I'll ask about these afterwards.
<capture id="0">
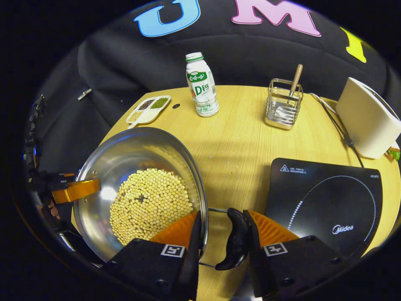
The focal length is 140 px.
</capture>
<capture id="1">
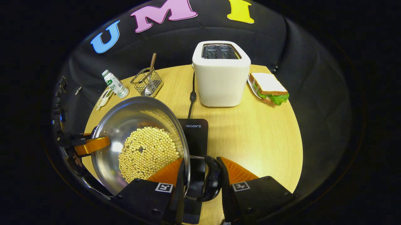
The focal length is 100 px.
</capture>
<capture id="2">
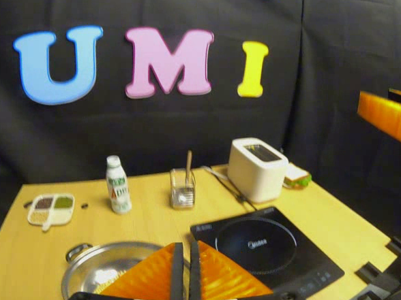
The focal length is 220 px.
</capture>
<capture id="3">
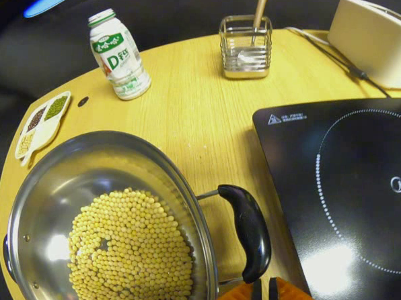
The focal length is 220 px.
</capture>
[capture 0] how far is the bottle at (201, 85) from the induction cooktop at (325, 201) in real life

35.1 cm

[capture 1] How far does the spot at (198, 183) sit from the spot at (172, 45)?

69.1 cm

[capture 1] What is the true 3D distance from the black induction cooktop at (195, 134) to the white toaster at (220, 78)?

14.2 cm

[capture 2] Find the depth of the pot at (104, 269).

37.5 cm

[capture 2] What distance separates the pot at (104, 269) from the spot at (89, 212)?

28.6 cm

